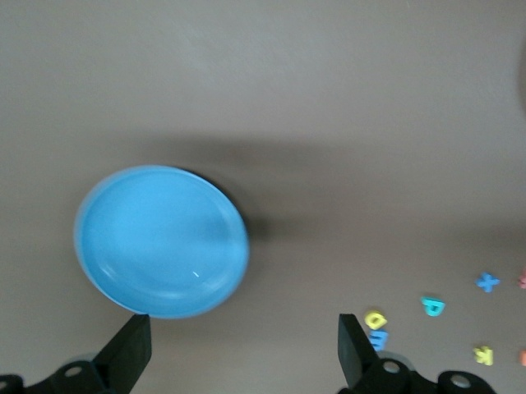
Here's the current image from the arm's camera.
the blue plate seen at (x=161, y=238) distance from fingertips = 26 cm
